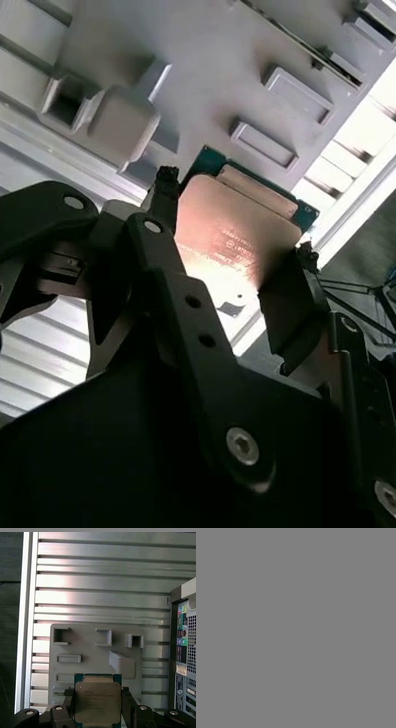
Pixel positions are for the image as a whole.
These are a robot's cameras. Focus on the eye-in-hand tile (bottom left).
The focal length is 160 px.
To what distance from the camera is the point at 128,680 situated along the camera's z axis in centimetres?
38.5

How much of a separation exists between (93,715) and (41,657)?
268mm

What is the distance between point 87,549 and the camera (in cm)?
39.7

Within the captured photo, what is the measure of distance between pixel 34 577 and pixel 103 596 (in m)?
0.175

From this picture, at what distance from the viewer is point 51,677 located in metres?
0.372

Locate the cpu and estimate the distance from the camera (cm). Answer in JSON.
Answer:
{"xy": [98, 700], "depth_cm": 15.0}

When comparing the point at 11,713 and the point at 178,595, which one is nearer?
the point at 178,595

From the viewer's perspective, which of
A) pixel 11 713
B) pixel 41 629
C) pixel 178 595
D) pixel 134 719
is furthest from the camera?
pixel 11 713

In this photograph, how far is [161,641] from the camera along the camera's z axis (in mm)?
398

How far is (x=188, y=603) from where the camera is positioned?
1.135ft

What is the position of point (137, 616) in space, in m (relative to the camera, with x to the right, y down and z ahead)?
(0.095, -0.032, 0.397)

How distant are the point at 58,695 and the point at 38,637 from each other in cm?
14.3

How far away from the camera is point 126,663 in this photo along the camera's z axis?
24.4cm

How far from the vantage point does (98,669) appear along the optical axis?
380 mm

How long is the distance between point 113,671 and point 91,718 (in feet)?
0.781

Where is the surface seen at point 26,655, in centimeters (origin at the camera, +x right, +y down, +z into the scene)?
(-17.6, 6.1, 38.4)

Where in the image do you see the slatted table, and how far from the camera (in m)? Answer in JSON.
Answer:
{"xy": [100, 593], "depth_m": 0.395}

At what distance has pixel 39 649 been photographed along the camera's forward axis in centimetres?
38.2

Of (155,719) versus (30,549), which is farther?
(30,549)

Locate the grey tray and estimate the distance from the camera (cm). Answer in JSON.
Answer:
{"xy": [80, 648], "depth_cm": 38.0}
